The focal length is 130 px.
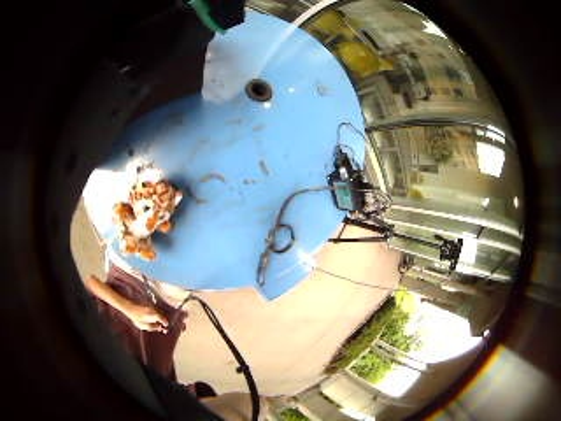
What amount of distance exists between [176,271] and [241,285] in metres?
0.175

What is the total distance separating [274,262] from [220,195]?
0.239 m

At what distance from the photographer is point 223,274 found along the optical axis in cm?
29.3

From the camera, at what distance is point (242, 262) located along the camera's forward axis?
0.318 metres

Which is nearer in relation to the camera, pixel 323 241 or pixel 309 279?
pixel 323 241

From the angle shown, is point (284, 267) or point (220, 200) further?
point (284, 267)

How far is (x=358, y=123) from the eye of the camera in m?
0.484

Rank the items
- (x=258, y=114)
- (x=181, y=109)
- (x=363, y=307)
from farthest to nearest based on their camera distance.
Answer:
(x=363, y=307) > (x=258, y=114) > (x=181, y=109)

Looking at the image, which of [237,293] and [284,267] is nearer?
[284,267]

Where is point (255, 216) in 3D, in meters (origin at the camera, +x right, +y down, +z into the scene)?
(-0.073, 0.034, 0.320)

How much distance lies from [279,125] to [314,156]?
0.457 feet

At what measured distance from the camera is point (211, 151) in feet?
0.814

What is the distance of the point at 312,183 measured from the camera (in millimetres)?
392

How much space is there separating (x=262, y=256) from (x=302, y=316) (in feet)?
5.071

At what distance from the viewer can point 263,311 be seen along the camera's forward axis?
1.066 meters

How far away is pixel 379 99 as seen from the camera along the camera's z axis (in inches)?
32.65

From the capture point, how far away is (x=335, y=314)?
5.006 ft

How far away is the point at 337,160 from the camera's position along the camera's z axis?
424 millimetres

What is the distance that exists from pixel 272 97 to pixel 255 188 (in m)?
0.253

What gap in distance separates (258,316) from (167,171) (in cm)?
146.3

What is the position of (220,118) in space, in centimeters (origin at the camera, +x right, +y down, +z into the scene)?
(-14.5, -19.0, 24.5)

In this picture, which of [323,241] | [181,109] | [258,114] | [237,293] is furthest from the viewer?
[237,293]

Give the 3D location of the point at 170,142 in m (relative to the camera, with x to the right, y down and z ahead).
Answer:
(-0.235, -0.124, 0.202)
